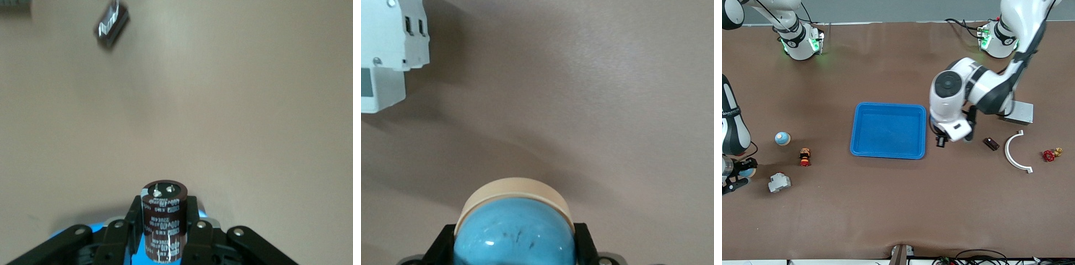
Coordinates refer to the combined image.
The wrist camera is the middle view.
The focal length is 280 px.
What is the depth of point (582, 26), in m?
0.164
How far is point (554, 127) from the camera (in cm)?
18.2
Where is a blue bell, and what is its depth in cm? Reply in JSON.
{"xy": [514, 249], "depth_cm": 11.6}
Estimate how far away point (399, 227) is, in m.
0.202
